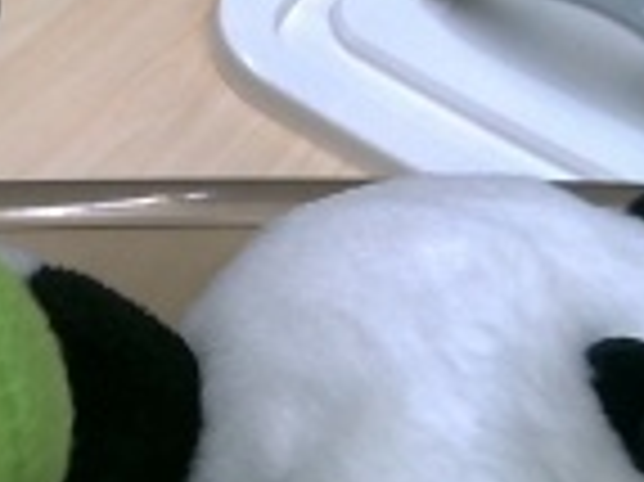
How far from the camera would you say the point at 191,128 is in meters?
0.335

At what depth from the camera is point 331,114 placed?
0.337m

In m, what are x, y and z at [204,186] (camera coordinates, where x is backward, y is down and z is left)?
(-0.171, -0.009, 0.021)

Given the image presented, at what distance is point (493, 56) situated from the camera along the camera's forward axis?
0.362 m

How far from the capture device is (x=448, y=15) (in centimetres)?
36.5

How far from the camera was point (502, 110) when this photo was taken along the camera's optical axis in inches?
14.01

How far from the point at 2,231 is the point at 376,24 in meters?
0.224

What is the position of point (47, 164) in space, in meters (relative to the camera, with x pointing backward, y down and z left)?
(-0.319, -0.026, 0.092)

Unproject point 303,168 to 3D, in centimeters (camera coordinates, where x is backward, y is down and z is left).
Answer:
(-33.4, -2.5, 0.7)

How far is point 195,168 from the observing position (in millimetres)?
327

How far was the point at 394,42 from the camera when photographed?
357 mm

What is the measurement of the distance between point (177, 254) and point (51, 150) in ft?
0.553

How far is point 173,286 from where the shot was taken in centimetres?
17.2

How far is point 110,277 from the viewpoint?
16.9cm
